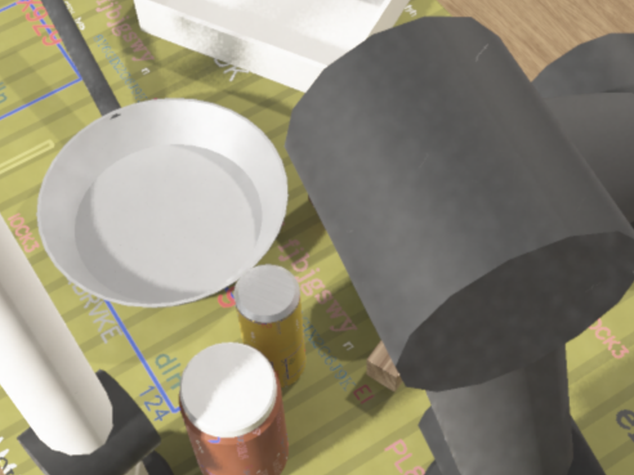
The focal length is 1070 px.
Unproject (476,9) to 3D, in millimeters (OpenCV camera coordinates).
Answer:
(321, -461, 2179)

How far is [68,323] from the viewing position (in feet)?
3.258

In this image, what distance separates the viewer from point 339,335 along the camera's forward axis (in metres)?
0.979

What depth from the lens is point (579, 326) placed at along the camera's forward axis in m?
0.430

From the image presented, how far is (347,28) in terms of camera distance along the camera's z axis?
1175 millimetres

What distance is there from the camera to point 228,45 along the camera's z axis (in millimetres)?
1132

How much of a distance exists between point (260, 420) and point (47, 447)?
0.519ft

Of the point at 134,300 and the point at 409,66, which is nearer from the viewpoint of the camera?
the point at 409,66

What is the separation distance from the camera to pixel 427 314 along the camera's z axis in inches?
14.46

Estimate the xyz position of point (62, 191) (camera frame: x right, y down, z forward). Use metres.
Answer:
(-0.250, -0.046, 1.043)

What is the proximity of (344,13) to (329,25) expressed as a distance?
2.4cm

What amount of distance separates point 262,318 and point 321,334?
0.149 metres

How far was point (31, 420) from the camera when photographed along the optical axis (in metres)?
0.702

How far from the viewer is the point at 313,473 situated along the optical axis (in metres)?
0.910

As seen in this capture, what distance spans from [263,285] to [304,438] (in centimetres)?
15.7
